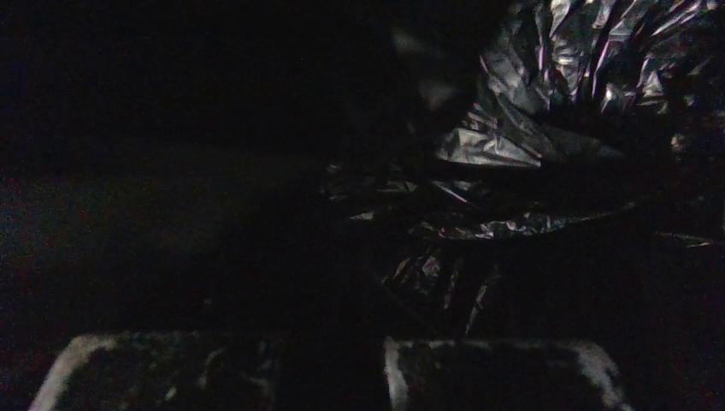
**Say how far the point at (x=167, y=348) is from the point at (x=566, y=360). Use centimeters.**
Approx. 3.5 centimeters.

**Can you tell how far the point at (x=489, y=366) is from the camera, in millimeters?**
Approx. 31 millimeters.

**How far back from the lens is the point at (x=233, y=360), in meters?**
Approx. 0.032 meters.

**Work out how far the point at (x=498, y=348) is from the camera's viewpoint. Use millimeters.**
Approx. 33 millimeters.

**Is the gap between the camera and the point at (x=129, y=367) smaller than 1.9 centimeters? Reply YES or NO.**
NO.

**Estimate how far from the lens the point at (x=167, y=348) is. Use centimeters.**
Approx. 3.2 centimeters.

